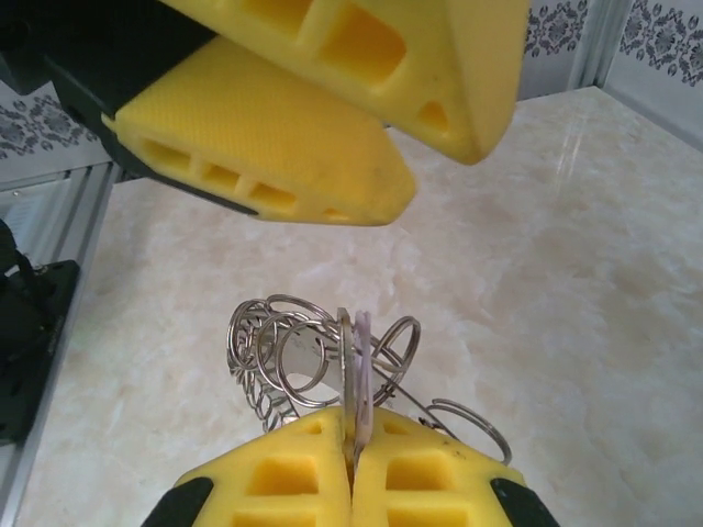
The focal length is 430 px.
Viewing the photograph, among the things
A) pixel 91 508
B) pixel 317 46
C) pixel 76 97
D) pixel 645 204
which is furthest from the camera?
pixel 645 204

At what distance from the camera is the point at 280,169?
88 millimetres

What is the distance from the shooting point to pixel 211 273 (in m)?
0.435

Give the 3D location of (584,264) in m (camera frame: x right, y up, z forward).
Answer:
(0.216, 0.004, 0.397)

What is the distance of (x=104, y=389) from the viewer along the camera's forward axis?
35.1 centimetres

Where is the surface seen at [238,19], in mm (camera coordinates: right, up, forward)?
(-14, 31, 53)

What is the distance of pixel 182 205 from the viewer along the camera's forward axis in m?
0.522

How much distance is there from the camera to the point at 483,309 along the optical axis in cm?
37.2

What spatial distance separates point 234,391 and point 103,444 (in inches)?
3.95

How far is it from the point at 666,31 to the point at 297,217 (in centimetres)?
68.7

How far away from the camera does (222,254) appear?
0.454 m

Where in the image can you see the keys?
(275, 354)

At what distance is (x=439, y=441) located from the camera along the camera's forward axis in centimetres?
7.4

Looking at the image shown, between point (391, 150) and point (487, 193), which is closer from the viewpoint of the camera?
point (391, 150)

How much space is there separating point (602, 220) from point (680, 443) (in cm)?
22.9

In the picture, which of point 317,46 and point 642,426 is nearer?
point 317,46

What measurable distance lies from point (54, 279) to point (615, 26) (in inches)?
31.49

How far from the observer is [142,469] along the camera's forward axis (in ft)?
0.991
